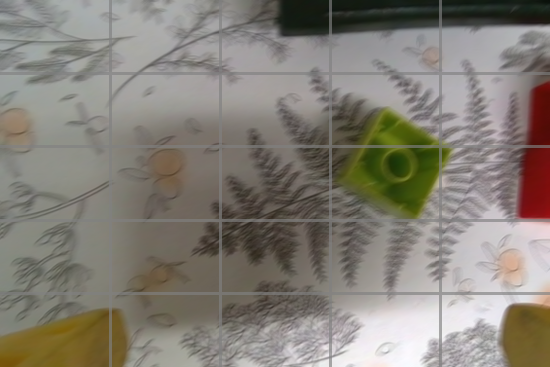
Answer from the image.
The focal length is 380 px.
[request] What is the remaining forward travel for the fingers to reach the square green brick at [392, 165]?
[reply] 7.2 cm
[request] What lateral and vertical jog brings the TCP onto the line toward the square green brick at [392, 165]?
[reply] 3.3 cm right; 1.3 cm up
